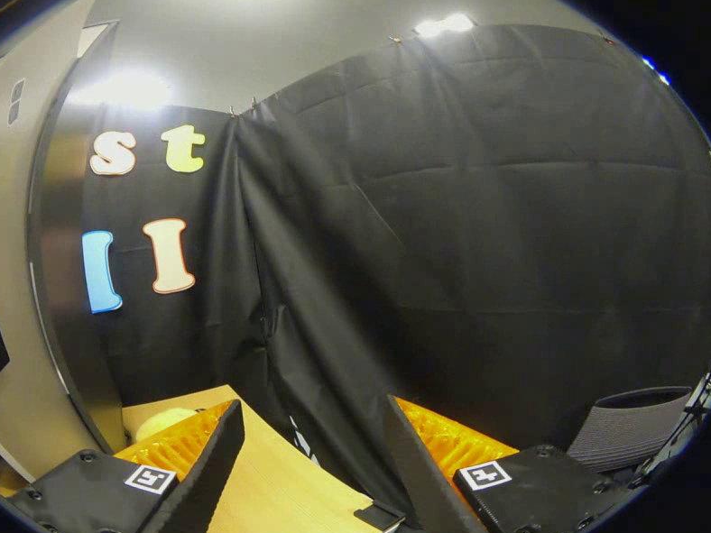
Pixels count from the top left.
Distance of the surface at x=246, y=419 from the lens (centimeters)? 62.9 cm
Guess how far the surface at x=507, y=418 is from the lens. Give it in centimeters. 51.6 cm
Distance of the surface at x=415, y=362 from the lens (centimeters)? 67.9 cm
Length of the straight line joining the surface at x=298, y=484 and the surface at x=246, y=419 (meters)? 0.293 m
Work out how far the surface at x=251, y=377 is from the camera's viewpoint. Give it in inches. 40.3 in
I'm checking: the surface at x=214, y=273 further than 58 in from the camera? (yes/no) no
